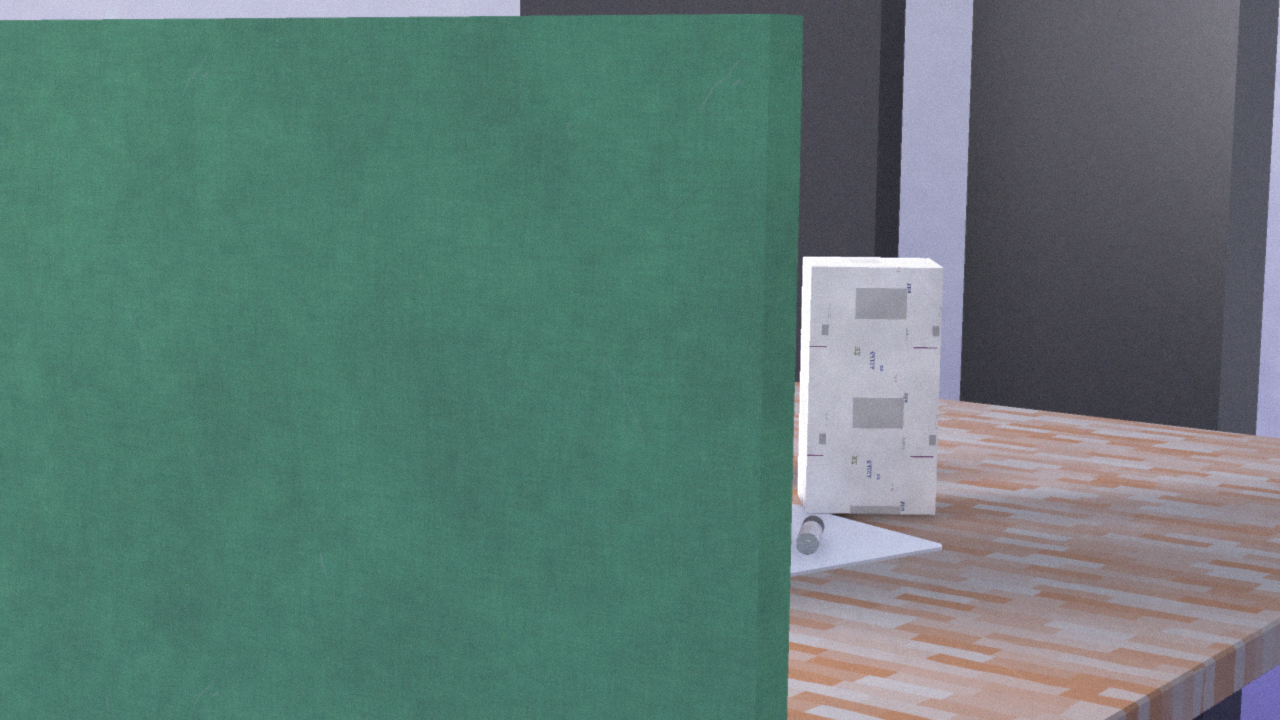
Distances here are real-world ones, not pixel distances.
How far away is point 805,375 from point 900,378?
66mm

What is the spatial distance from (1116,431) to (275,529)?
3.522ft

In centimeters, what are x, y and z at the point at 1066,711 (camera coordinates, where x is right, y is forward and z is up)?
(20.1, 96.9, -16.5)

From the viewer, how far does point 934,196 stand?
17.560 feet

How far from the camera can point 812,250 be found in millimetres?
3021

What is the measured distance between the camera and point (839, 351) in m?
1.372

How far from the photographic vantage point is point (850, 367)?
4.508 feet

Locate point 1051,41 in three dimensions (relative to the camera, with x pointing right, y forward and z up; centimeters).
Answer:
(58.8, 294.4, 45.5)

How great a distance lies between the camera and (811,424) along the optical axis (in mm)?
1379

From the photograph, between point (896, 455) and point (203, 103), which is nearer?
point (203, 103)

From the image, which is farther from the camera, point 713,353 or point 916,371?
point 916,371

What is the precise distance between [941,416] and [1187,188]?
3.884ft

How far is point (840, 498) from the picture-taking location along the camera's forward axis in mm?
1386

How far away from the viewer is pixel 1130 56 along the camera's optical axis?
9.434ft

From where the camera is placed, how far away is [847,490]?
1.385 m

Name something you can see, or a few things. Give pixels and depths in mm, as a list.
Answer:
- battery [810,535]: 1267 mm

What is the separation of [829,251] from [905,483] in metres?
1.640

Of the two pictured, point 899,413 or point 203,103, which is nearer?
point 203,103
